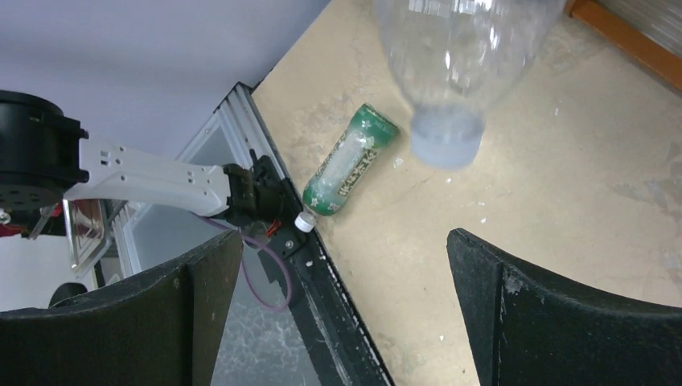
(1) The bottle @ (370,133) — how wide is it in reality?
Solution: Approx. 2.3 in.
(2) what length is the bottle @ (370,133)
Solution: Approx. 8.6 in.
